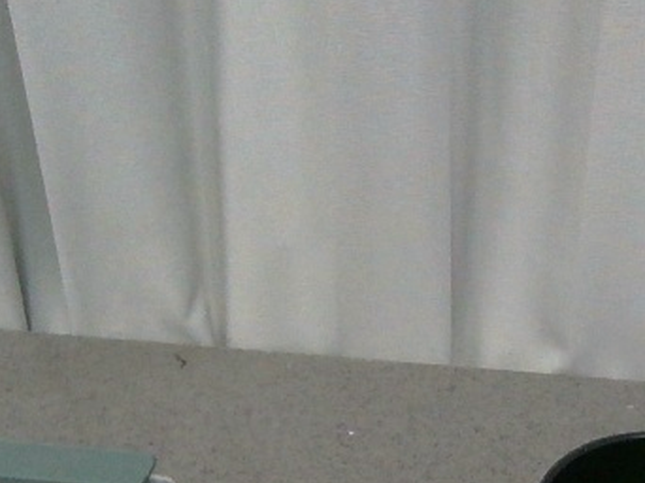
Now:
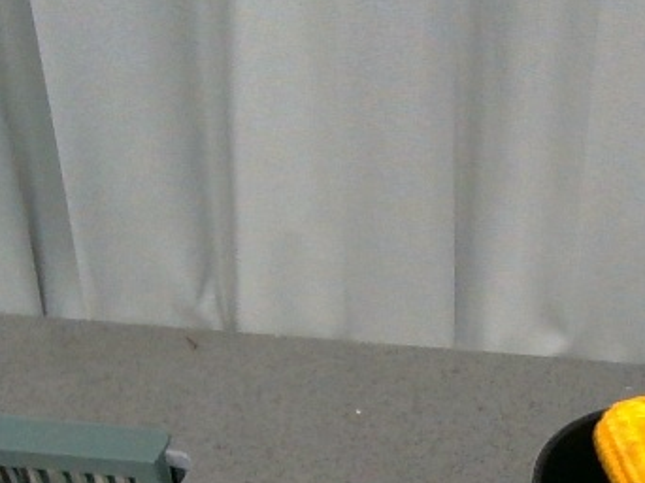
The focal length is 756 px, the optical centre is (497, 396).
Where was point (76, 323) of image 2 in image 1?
[61, 339]
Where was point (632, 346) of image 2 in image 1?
[634, 362]
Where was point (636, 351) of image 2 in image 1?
[638, 368]
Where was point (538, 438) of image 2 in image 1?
[537, 461]
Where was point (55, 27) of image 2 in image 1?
[35, 35]
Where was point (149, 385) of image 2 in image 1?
[135, 405]
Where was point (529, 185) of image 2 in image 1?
[527, 198]
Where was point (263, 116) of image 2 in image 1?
[252, 126]
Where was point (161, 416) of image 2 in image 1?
[146, 437]
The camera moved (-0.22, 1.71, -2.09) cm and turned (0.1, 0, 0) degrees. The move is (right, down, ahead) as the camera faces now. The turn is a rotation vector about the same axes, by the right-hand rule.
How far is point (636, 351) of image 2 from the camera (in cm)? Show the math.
In image 1: (638, 368)
Lens distortion: small
Corrected for the turn = (638, 368) rotated by (-0.1, 0, 0) degrees = (638, 369)
Parallax in y = 369 - 351 = 18 px
Pixels from centre = 369 - 396 = -27 px
Depth = (focal length × move down - pixels from centre × move ahead) / parallax = (756 × 1.71 - (-27) × (-2.09)) / 18 = (1292.76 - 56.43) / 18 = 1236.33 / 18 = 68.7 cm
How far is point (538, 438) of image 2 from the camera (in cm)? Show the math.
In image 1: (537, 461)
Lens distortion: small
Corrected for the turn = (537, 461) rotated by (-0.1, 0, 0) degrees = (537, 462)
Parallax in y = 462 - 438 = 24 px
Pixels from centre = 462 - 396 = 66 px
Depth = (focal length × move down - pixels from centre × move ahead) / parallax = (756 × 1.71 - 66 × (-2.09)) / 24 = (1292.76 - (-137.94)) / 24 = 1430.7 / 24 = 59.6 cm
